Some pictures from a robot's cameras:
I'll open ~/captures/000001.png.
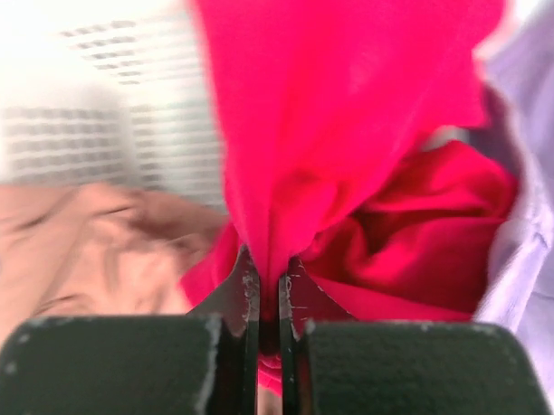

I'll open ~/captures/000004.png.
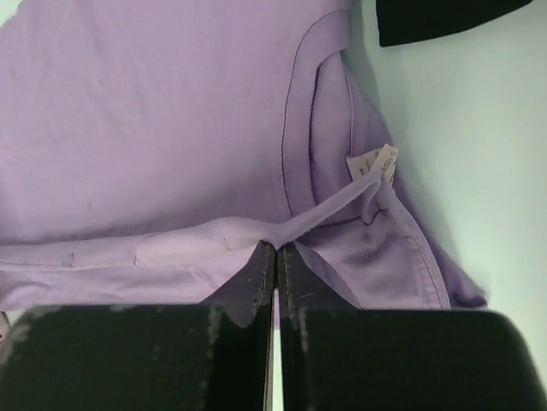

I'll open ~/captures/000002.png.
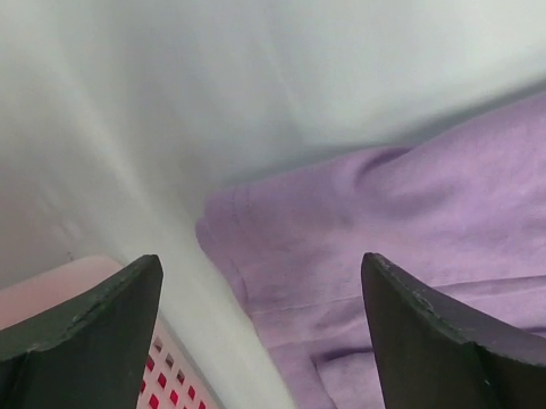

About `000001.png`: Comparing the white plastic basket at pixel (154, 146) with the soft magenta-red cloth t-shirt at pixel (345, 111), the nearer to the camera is the soft magenta-red cloth t-shirt.
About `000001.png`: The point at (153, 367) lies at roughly 3 centimetres from the camera.
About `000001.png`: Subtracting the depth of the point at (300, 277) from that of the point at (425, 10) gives 4 centimetres.
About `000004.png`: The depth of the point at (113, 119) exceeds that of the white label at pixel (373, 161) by 12 centimetres.
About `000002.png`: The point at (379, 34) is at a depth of 15 centimetres.
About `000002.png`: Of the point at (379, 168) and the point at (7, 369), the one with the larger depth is the point at (379, 168).
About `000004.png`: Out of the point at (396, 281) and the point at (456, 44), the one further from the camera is the point at (396, 281).
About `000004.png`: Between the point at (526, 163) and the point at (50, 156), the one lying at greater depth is the point at (50, 156).
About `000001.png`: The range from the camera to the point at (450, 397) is 3 centimetres.
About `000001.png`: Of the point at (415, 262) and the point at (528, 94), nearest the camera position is the point at (415, 262).
